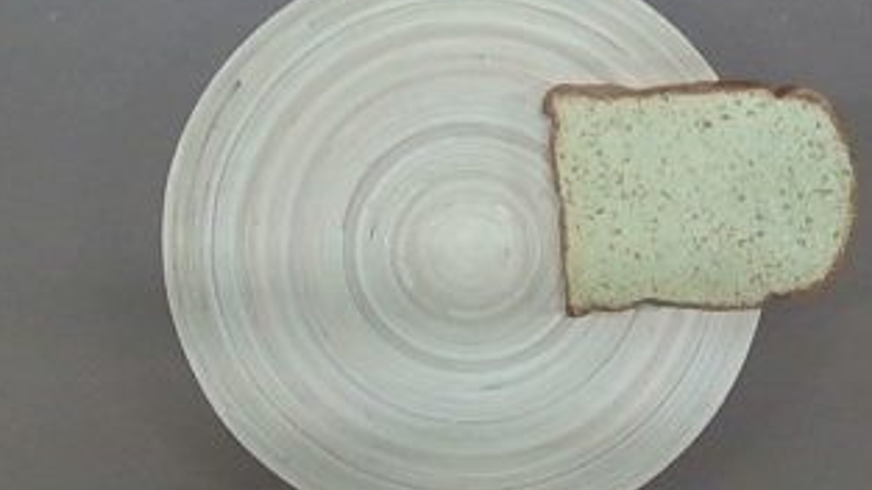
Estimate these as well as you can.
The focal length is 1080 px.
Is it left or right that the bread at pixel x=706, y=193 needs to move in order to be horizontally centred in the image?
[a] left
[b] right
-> a
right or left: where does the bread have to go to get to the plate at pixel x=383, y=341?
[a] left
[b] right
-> a
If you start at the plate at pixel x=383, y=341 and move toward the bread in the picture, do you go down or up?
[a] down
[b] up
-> b
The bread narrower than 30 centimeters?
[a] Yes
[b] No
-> a
